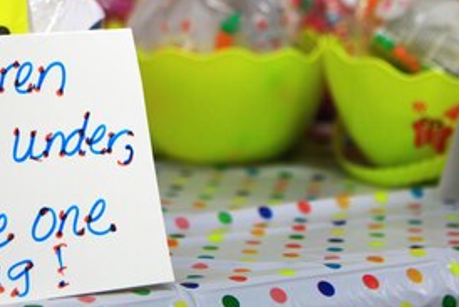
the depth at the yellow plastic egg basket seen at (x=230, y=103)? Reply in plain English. Around 1.44 m.
